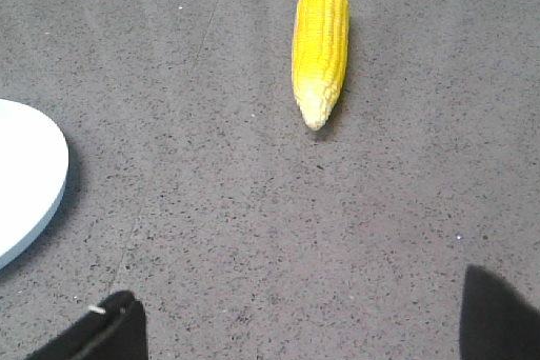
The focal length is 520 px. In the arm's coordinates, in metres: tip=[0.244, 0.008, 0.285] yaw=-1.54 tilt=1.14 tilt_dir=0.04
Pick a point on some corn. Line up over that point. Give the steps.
Corn: pixel (322, 15)
Where the gripper would land: below the picture
Offset right in the picture ≈ 0.017 m
Offset up in the picture ≈ 0.362 m
Picture right, in the arm's axes = (cos(yaw), sin(yaw)) = (cos(-1.54), sin(-1.54)) = (0.031, -1.000)
Picture up, in the arm's axes = (-sin(yaw), cos(yaw)) = (1.000, 0.031)
Move = offset right * picture right + offset up * picture up = 0.017 * (0.031, -1.000) + 0.362 * (1.000, 0.031) = (0.363, -0.006) m
Target = tip + move = (0.244, 0.008) + (0.363, -0.006) = (0.607, 0.002) m
Distance to move = sqrt(0.363^2 + (-0.006)^2) = 0.363 m
Lined up before the move (within 0.02 m)? 0.363 >= 0.02, so no
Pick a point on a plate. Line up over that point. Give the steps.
Plate: pixel (16, 150)
Where the gripper would land: below the picture
Offset right in the picture ≈ -0.221 m
Offset up in the picture ≈ 0.238 m
Picture right, in the arm's axes = (cos(yaw), sin(yaw)) = (cos(-1.54), sin(-1.54)) = (0.031, -1.000)
Picture up, in the arm's axes = (-sin(yaw), cos(yaw)) = (1.000, 0.031)
Move = offset right * picture right + offset up * picture up = -0.221 * (0.031, -1.000) + 0.238 * (1.000, 0.031) = (0.231, 0.228) m
Target = tip + move = (0.244, 0.008) + (0.231, 0.228) = (0.475, 0.236) m
Distance to move = sqrt(0.231^2 + 0.228^2) = 0.325 m
Lined up before the move (within 0.02 m)? 0.325 >= 0.02, so no
